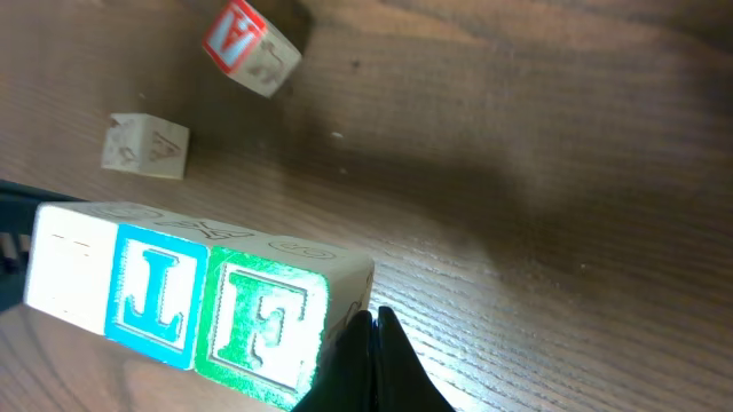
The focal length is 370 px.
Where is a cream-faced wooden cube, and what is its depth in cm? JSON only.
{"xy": [146, 143], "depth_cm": 19.0}
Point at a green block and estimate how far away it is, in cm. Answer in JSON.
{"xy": [266, 296], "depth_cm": 7.4}
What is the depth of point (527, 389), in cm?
13.8
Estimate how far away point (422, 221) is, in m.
0.16
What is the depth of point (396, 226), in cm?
16.3
